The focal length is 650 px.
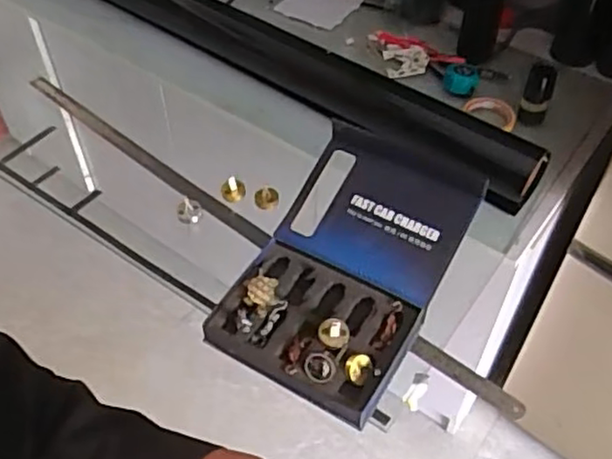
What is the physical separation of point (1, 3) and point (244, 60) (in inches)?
25.30

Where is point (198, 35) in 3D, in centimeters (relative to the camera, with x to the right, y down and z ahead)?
(-22.4, -40.5, 135.2)

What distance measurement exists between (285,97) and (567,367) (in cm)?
76.2

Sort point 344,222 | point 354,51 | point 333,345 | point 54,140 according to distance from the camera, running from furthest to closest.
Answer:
point 54,140
point 354,51
point 344,222
point 333,345

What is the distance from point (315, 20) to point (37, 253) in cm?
120.9

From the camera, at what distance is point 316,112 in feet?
3.99

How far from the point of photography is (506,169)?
3.264 ft

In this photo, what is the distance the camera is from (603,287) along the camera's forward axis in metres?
1.12

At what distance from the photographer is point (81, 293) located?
1.99 meters

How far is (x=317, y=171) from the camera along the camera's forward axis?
100.0cm

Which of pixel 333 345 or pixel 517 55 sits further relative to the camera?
pixel 517 55

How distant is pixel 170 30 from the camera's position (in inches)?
54.93

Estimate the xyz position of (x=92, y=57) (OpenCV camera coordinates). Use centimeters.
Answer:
(-45.5, -36.8, 138.7)

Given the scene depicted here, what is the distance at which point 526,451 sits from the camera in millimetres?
1509

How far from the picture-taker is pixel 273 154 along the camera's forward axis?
122.4cm

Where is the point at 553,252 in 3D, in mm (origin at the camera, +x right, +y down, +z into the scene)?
(447, 42, 1173)

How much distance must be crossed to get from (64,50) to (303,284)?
86.2 cm

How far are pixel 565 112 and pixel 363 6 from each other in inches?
19.81

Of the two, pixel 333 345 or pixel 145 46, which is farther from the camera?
pixel 145 46

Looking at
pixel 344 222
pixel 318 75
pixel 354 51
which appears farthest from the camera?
pixel 354 51

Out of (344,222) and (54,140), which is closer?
(344,222)

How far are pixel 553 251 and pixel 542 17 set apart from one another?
48.7 centimetres

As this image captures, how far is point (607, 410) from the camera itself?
127.3 centimetres
